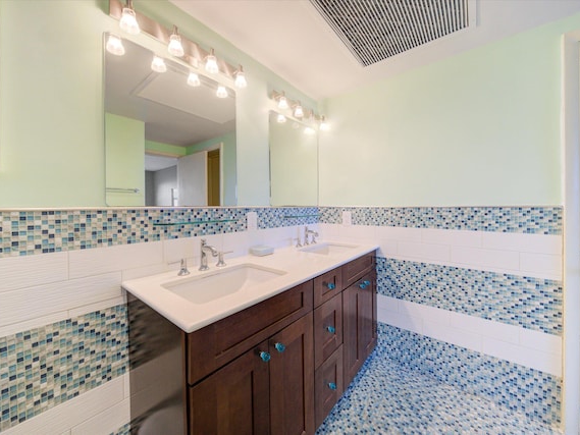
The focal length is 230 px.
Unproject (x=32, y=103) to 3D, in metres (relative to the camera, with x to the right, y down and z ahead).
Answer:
(-0.92, -0.41, 0.83)

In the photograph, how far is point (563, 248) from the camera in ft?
4.28

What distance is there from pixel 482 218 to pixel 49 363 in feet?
7.63

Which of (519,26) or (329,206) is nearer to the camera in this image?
(519,26)

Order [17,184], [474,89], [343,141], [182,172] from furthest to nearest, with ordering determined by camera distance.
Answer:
[343,141] → [474,89] → [182,172] → [17,184]

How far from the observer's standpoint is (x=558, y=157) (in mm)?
1330

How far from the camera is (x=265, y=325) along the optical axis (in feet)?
3.00

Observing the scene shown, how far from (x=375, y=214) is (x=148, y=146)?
1694mm

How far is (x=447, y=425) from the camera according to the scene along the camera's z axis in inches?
52.8

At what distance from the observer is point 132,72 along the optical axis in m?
1.09

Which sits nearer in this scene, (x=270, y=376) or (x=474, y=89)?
(x=270, y=376)

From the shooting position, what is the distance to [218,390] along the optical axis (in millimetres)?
749

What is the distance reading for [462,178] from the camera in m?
1.61

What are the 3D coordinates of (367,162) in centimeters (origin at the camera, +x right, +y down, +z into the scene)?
(67, -48, 202)

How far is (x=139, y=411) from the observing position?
38.3 inches

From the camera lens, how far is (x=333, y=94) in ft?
7.16

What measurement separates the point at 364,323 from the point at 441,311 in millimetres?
570

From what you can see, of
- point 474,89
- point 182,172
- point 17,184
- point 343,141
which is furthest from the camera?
point 343,141

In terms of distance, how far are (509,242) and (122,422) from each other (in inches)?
89.2

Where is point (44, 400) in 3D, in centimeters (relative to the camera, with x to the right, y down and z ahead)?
(-89, 66, 84)

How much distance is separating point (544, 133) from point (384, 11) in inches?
46.1

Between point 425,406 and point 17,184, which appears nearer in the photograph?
point 17,184

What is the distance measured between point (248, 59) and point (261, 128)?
456 millimetres
